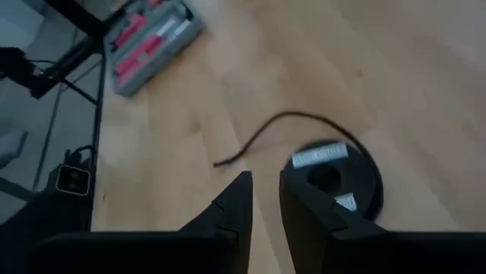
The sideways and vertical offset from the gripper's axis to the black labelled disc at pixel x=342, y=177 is 6.0 cm right and 3.5 cm down.
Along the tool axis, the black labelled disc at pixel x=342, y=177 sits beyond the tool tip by 6.3 cm.
